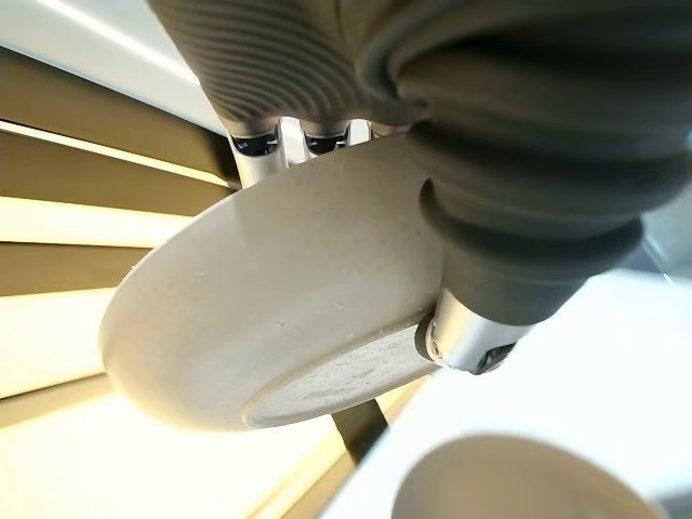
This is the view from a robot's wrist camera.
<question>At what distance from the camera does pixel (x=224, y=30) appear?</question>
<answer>~7.0 centimetres</answer>
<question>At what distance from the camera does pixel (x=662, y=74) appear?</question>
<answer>~4.1 centimetres</answer>
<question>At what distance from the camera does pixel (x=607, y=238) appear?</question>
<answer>~6.3 centimetres</answer>
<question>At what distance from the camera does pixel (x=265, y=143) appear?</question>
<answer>~12.6 centimetres</answer>
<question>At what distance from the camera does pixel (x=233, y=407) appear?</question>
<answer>~12.7 centimetres</answer>
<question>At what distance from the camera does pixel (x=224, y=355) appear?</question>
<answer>~10.6 centimetres</answer>
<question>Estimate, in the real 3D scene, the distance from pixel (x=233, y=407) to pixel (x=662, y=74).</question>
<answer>~14.0 centimetres</answer>
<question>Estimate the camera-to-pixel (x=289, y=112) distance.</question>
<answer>~10.2 centimetres</answer>
